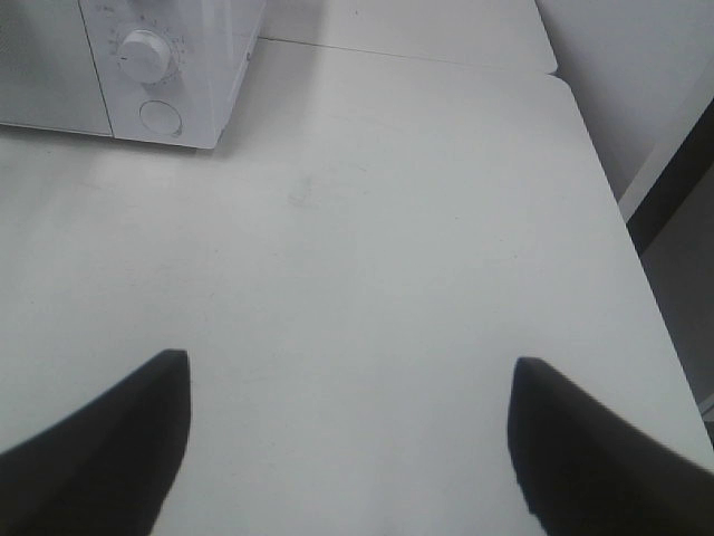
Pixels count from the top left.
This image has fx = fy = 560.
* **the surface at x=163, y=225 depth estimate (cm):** 47
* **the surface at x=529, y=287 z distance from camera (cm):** 46
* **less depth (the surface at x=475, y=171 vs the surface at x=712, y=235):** surface at x=475, y=171
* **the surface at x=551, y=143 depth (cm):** 59
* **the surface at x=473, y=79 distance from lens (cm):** 66
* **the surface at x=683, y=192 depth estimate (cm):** 97
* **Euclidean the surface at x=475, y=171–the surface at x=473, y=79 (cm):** 17
